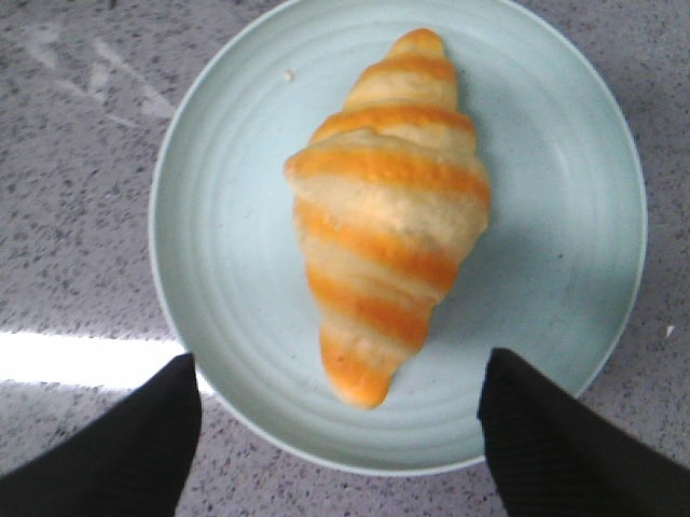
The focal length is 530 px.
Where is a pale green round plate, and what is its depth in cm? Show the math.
Position in the image: (544, 290)
Edges: (151, 237), (645, 237)
Size in the image = 645 - 151 = 494 px
Physical size ≈ 20.0 cm
Distance = focal length × physical size / size in the image = 530 × 20.0 / 494 = 21.5 cm
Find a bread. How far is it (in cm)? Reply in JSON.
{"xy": [389, 180], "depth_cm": 19.1}
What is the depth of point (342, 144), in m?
0.20
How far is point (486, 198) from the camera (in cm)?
21.2
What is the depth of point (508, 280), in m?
0.24
